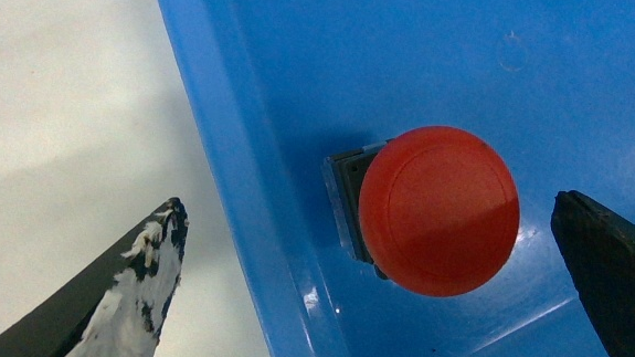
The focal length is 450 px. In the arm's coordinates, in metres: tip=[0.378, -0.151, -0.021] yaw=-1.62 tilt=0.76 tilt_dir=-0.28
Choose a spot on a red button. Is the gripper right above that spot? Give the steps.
Red button: pixel (438, 209)
Spot straight below the gripper: (374, 216)
Gap right in the image ≈ 0.013 m
Gap up in the image ≈ 0.001 m
Image right, in the arm's axes = (cos(yaw), sin(yaw)) = (cos(-1.62), sin(-1.62)) = (-0.049, -0.999)
Image up, in the arm's axes = (-sin(yaw), cos(yaw)) = (0.999, -0.049)
Move = gap right × image right + gap up × image up = 0.013 × (-0.049, -0.999) + 0.001 × (0.999, -0.049) = (0.000, -0.013) m
Target = tip + move = (0.378, -0.151) + (0.000, -0.013) = (0.378, -0.164) m
Length of the move = √(0.000² + (-0.013)²) = 0.013 m
Lined up (within 0.02 m)? 0.013 < 0.02, so yes
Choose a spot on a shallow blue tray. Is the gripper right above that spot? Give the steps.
Shallow blue tray: pixel (169, 2)
Spot straight below the gripper: (374, 216)
Gap right in the image ≈ -0.052 m
Gap up in the image ≈ 0.067 m
Image right, in the arm's axes = (cos(yaw), sin(yaw)) = (cos(-1.62), sin(-1.62)) = (-0.049, -0.999)
Image up, in the arm's axes = (-sin(yaw), cos(yaw)) = (0.999, -0.049)
Move = gap right × image right + gap up × image up = -0.052 × (-0.049, -0.999) + 0.067 × (0.999, -0.049) = (0.069, 0.049) m
Target = tip + move = (0.378, -0.151) + (0.069, 0.049) = (0.447, -0.102) m
Length of the move = √(0.069² + 0.049²) = 0.085 m
Lined up (within 0.02 m)? 0.085 ≥ 0.02, so no
